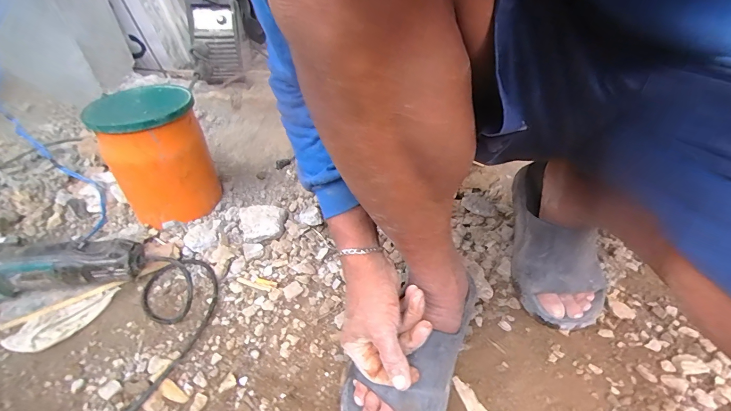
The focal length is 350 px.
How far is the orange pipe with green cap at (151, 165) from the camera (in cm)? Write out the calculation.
Opposite edges: (133, 87), (176, 221)
True size ≈ 26.3 cm
Apparent size = sqrt((176 - 133)^2 + (221 - 87)^2) = 141 px
Depth = focal length * true size / apparent size = 350 * 26.3 / 141 = 65.3 cm
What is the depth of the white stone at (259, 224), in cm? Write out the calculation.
Opposite edges: (238, 215), (287, 215)
True size ≈ 8.9 cm
Apparent size = 287 - 238 = 49 px
Depth = focal length * true size / apparent size = 350 * 8.9 / 49 = 63.6 cm
